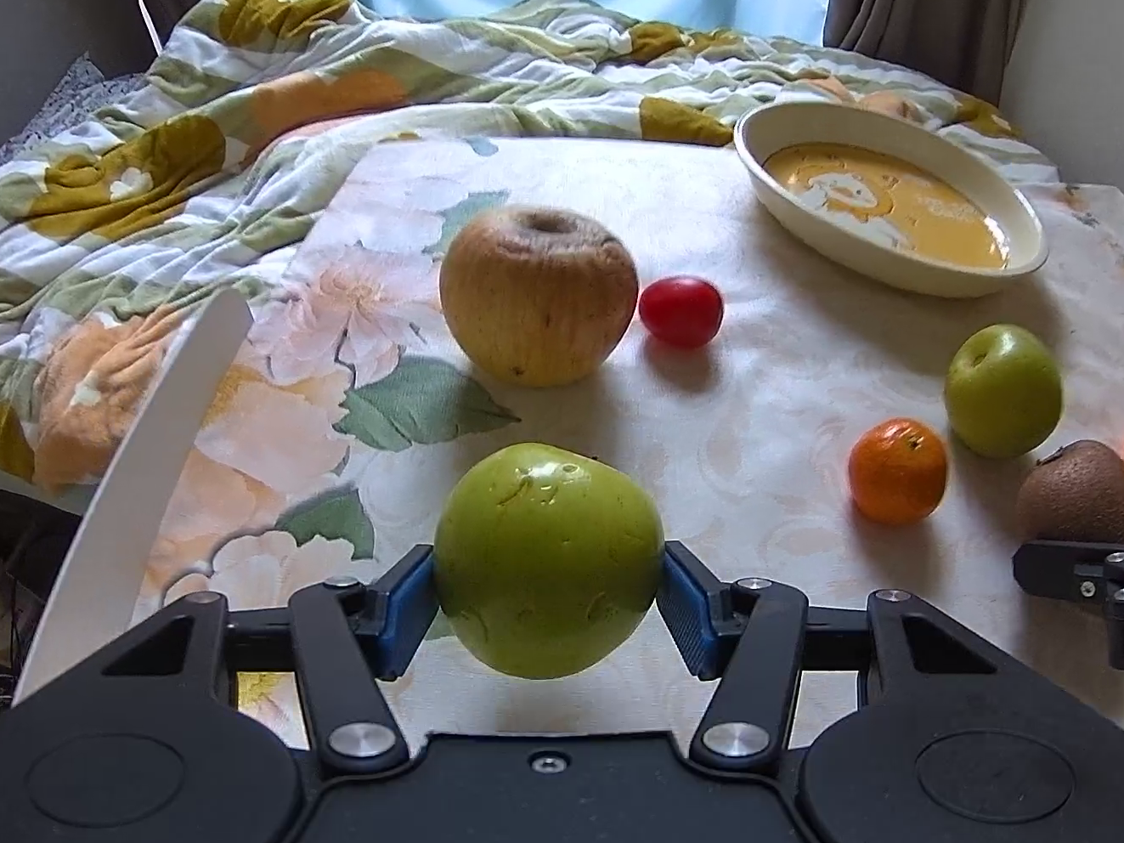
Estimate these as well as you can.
### If the camera were level and pointing due north, would the cream plate @ 764,132 be toward the west or east?
[A] west
[B] east
[B] east

### Suppose I flip the picture like a mirror. Where does the green apple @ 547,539 land relative to the kiwi: left or right?
[A] right
[B] left
[A] right

### If the cream plate @ 764,132 slid sideways at a constant speed, which way, right or left, would get it out of the photo sooner?
[A] right
[B] left
[A] right

### To move the kiwi onto the spot of the green apple by the shortest path, which way does it go in the image, left or right?
[A] left
[B] right
[A] left

